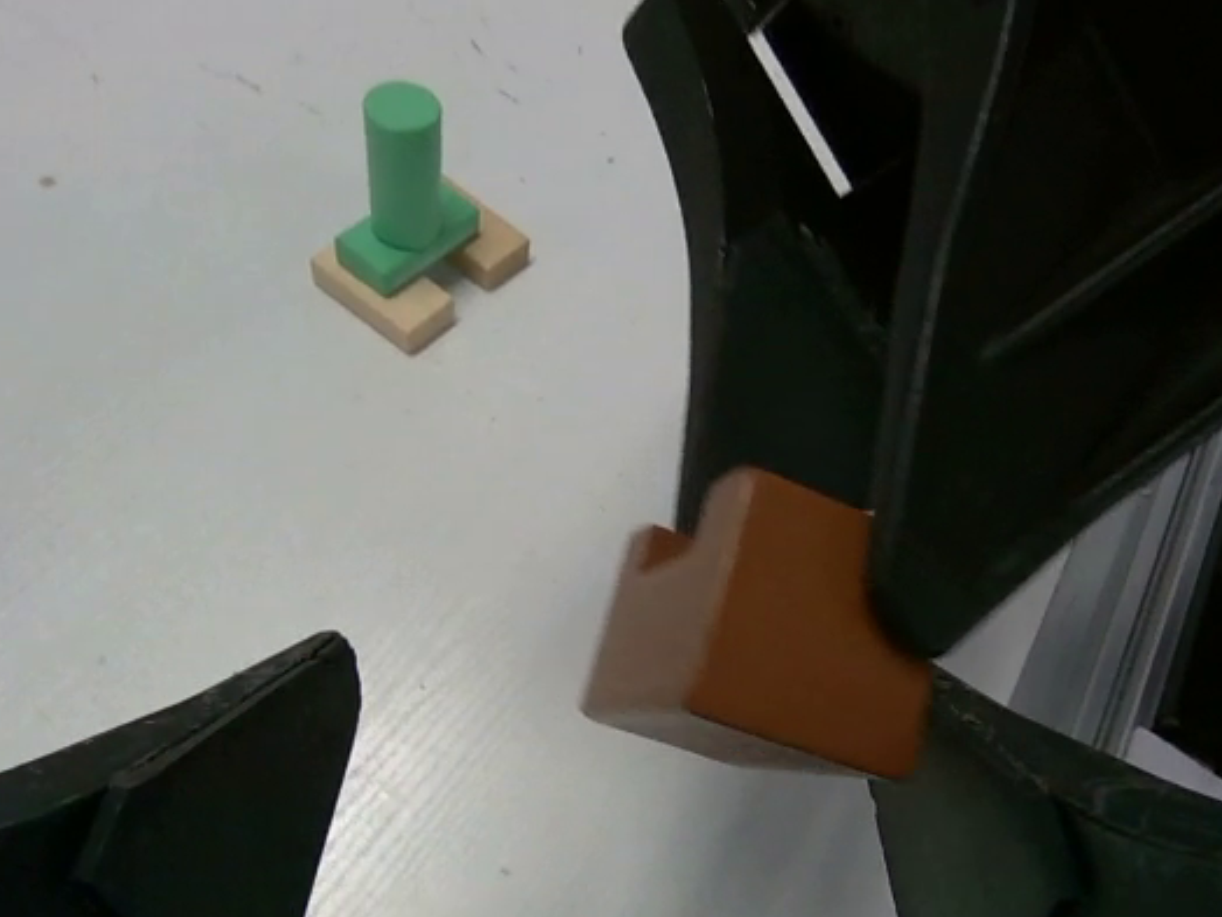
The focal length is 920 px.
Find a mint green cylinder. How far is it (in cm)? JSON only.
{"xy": [402, 113], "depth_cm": 34.6}
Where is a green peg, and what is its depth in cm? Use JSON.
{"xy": [416, 220], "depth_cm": 38.2}
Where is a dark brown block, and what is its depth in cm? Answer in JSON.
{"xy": [749, 656], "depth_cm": 10.2}
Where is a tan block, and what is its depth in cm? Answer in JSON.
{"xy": [495, 255], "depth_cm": 42.2}
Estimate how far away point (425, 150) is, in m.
0.35
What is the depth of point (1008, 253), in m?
0.11
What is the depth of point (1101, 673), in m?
0.39
